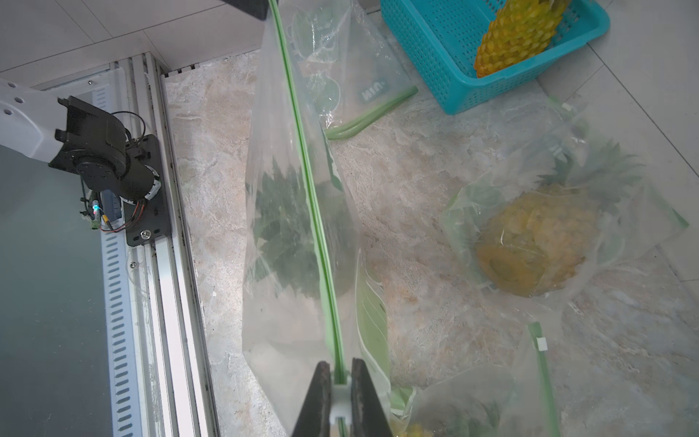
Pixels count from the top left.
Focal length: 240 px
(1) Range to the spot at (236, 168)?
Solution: Around 46.0 cm.
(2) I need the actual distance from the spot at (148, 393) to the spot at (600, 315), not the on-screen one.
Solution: Close to 67.7 cm.
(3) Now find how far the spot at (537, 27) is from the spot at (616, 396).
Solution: Roughly 50.3 cm in a straight line.
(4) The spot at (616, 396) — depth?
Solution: Around 33.5 cm.
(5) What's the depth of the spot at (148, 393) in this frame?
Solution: The camera is 35.9 cm from the spot at (148, 393).
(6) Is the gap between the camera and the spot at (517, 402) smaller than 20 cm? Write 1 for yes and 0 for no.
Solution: 0
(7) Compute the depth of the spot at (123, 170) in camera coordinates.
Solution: Somewhere near 36.3 cm.
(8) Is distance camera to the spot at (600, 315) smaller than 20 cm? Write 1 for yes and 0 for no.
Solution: 0
